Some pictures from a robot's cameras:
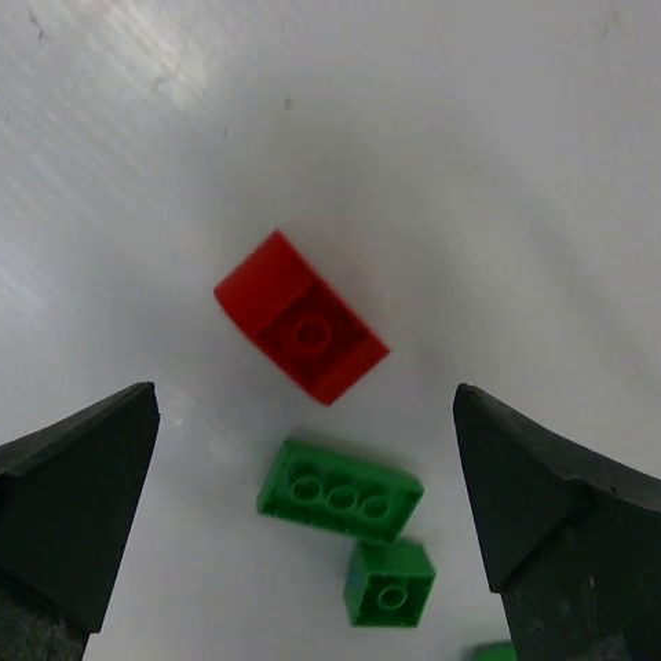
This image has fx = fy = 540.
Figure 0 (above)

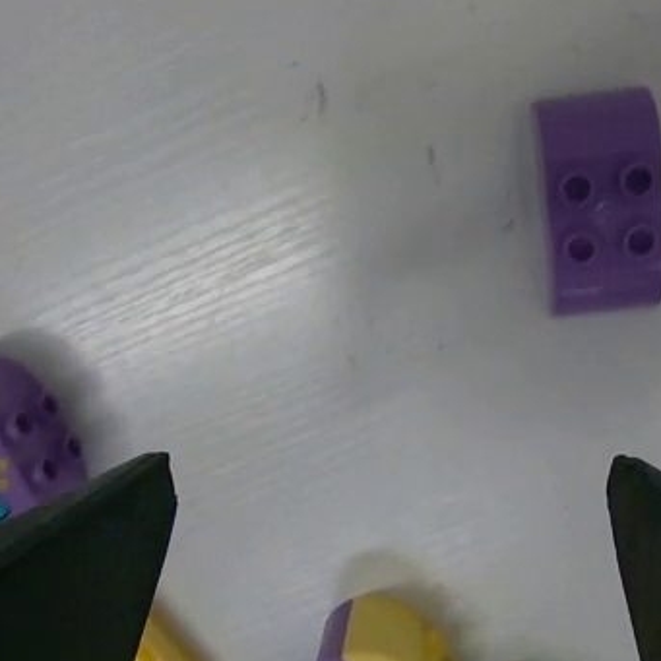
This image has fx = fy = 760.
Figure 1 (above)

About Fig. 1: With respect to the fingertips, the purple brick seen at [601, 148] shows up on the right side of the frame.
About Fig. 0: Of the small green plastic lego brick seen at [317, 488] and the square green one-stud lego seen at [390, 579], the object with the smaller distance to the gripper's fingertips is the small green plastic lego brick.
